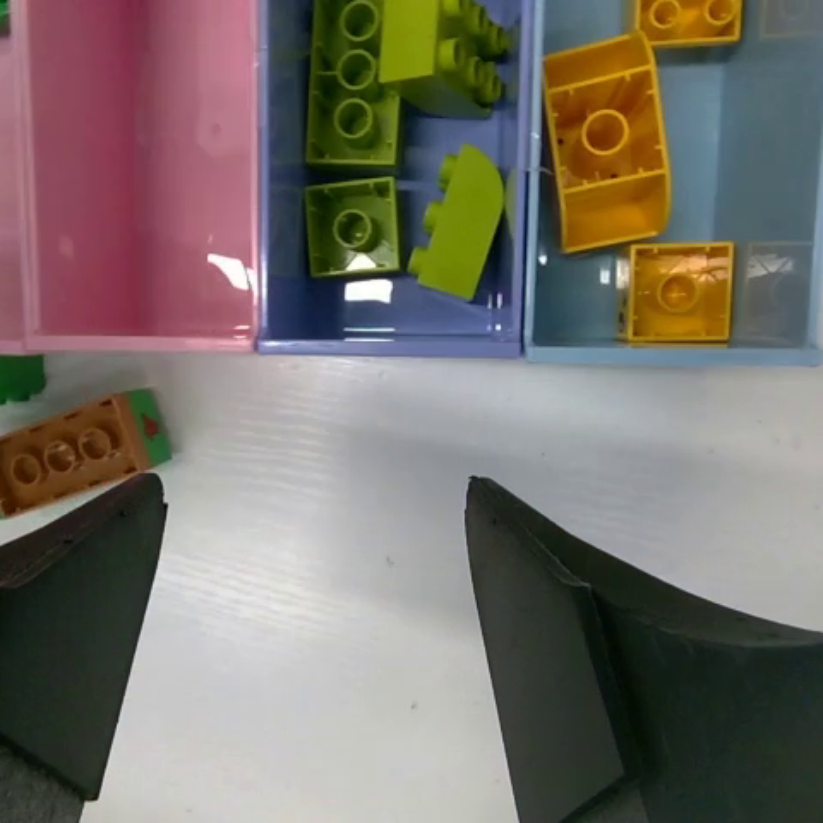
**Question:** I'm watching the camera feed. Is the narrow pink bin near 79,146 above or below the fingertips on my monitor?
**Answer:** above

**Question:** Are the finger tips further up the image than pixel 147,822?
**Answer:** yes

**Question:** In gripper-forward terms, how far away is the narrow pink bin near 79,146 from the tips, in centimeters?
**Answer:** 13.3 cm

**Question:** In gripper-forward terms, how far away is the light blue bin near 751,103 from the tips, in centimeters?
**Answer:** 12.5 cm

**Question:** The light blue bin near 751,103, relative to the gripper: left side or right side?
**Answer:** right

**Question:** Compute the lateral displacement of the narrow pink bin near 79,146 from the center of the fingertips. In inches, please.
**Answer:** 3.3 in to the left

